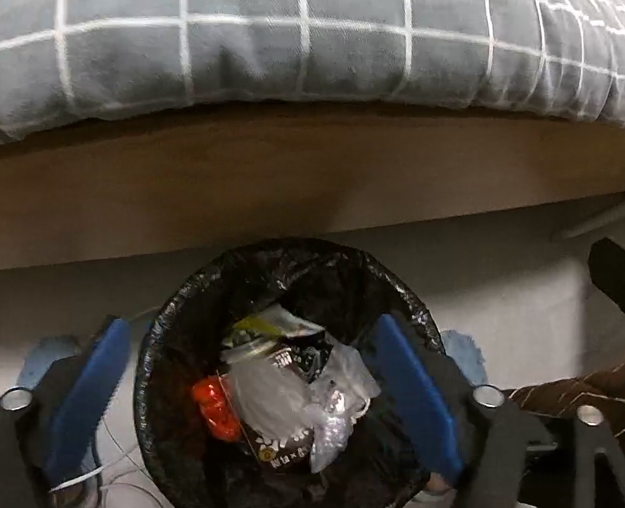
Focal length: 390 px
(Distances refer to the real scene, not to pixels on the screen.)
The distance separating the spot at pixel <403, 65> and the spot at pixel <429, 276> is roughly 0.538 m.
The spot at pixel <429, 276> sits 0.657 m from the camera.
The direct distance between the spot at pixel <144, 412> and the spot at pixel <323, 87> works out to 0.270 m.
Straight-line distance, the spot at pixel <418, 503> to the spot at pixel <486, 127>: 0.579 m.
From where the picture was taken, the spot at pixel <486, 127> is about 0.247 m away.
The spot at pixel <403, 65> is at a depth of 0.158 m.
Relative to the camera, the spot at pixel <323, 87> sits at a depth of 0.160 m.
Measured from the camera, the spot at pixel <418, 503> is 0.538 m away.
